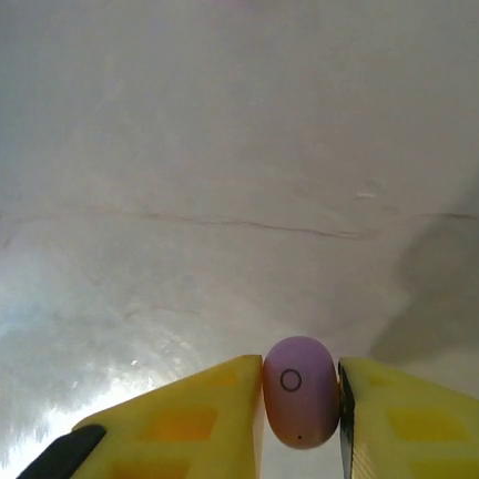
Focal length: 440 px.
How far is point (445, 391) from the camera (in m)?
0.073
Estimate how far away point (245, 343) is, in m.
0.115
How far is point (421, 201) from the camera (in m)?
0.082
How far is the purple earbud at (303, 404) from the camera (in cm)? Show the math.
Real size ≈ 2.2 cm
Edge pixels: (294, 336), (309, 448)
Apparent size = √((309 − 294)² + (448 − 336)²) = 113 px
Depth = focal length × real size ÷ apparent size = 440 × 2.2 ÷ 113 = 8.6 cm
